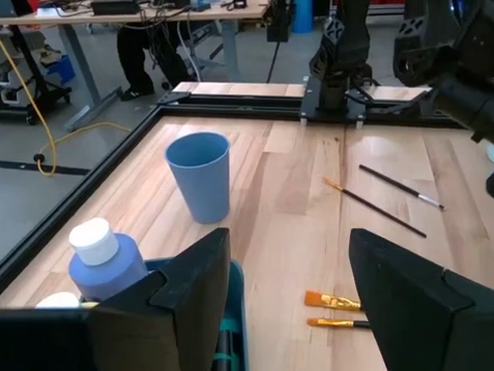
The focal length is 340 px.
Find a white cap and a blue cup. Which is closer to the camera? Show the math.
White cap: at (91, 237), depth: about 23.0 cm
Blue cup: at (198, 152), depth: about 45.3 cm
Depths: 23.0 < 45.3
Closer: white cap
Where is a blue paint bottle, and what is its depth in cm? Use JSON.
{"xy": [108, 267], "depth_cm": 23.5}
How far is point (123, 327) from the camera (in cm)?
4.3
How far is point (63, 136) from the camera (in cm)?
248.8
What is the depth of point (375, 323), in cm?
8.8
